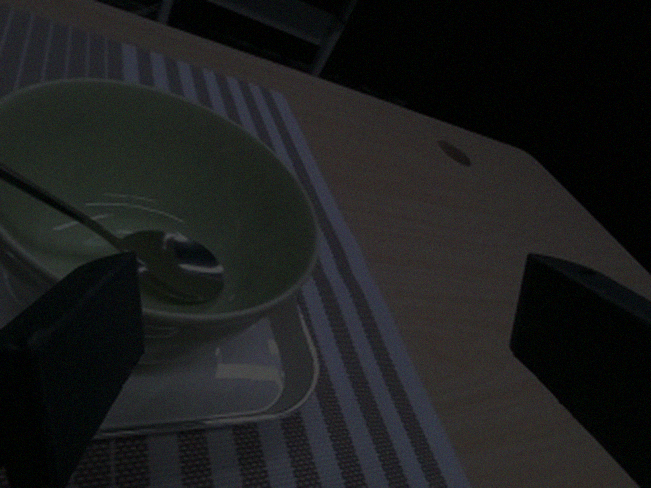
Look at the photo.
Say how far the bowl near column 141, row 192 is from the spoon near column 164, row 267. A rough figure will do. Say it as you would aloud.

Four centimetres.

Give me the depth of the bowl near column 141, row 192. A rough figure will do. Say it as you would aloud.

Twenty-one centimetres.

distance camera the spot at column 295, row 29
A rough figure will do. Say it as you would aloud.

Two hundred one centimetres.

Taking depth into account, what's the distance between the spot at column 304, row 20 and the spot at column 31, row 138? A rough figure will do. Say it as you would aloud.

Two hundred nine centimetres.

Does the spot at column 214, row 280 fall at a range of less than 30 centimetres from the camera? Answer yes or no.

Yes.

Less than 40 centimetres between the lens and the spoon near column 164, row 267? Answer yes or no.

Yes.

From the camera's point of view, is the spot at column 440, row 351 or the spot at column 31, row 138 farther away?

The spot at column 440, row 351.

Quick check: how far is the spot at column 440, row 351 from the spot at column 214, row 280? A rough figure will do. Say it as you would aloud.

Fifteen centimetres.

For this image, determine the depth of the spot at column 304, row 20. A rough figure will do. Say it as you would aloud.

Two hundred centimetres.

